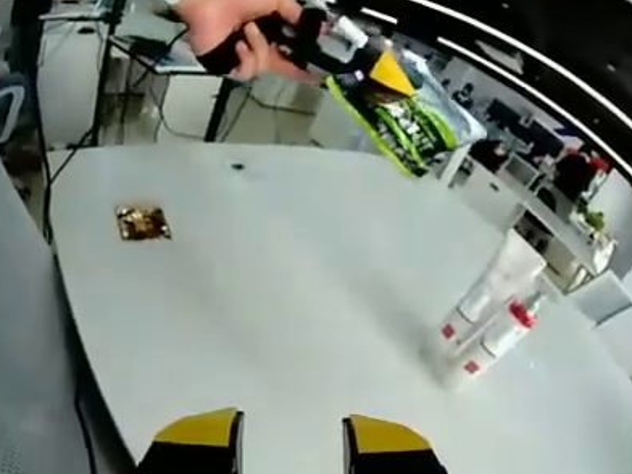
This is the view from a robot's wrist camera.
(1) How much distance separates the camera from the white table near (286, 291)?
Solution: 0.390m or so.
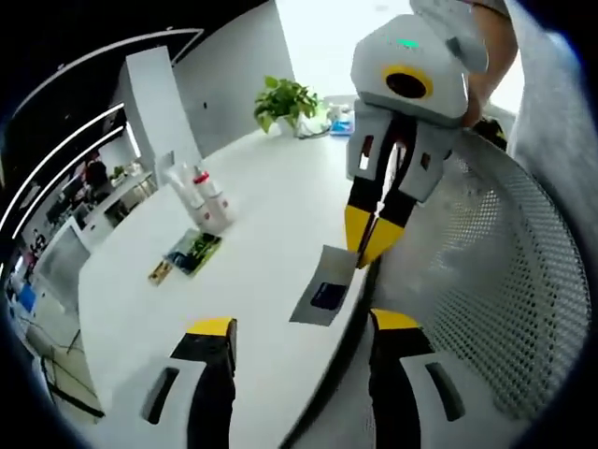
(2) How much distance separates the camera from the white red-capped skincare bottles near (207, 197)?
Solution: 0.404m or so.
